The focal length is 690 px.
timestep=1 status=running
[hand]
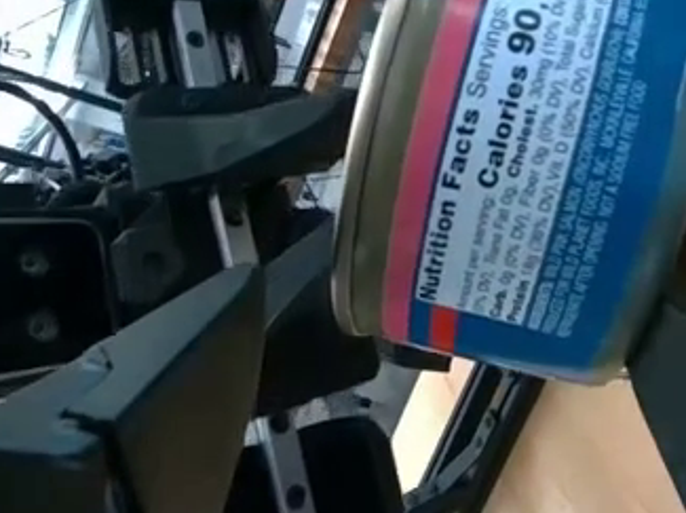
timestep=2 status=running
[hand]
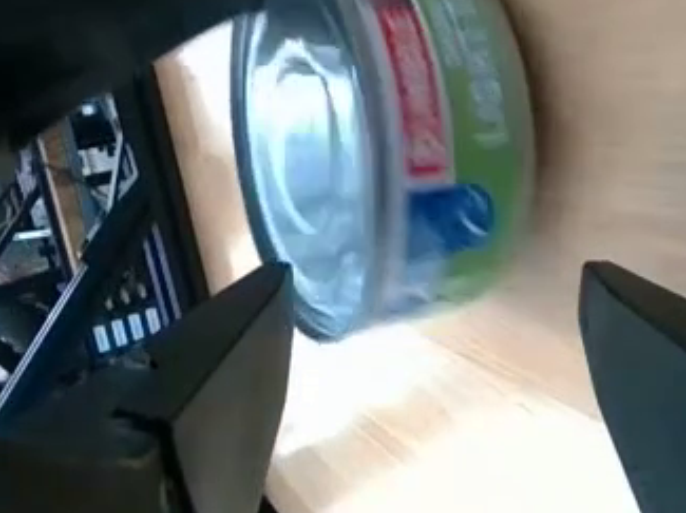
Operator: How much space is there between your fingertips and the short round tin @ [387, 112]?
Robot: I'd put it at 3.2 cm.
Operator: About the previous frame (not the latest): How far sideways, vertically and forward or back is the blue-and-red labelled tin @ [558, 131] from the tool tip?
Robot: Looks like 1.3 cm to the right, 2.9 cm up and 0.8 cm back.
